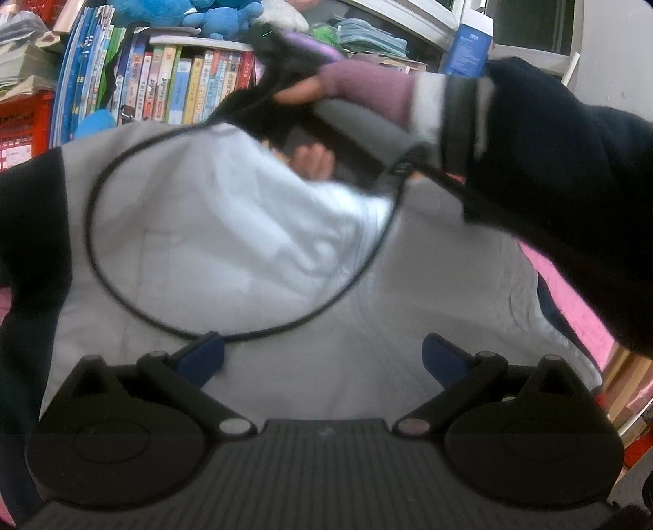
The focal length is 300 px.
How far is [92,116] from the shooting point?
0.320 m

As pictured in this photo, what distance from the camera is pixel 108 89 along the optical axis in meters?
0.337

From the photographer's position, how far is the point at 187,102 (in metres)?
0.453

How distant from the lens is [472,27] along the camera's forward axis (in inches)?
22.19

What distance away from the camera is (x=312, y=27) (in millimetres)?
548

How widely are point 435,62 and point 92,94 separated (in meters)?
0.894

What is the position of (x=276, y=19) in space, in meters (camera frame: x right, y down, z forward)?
(-0.097, -0.495, 0.468)

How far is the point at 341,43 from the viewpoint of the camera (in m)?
0.569

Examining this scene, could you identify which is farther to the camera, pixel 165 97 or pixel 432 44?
pixel 432 44

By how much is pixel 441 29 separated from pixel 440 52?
85mm

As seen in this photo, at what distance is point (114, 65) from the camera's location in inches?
12.66

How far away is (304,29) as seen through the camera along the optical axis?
1.744 ft

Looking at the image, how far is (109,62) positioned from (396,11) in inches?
29.95

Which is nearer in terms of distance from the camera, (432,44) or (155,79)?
(155,79)

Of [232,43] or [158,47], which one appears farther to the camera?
[232,43]

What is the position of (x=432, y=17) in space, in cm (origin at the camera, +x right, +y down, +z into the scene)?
(33.3, -75.8, 67.0)

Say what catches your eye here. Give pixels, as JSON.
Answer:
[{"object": "white jacket", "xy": [229, 253]}, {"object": "red crate", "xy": [21, 126]}, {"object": "black cable", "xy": [89, 239]}]

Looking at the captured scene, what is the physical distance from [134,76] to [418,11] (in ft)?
2.628
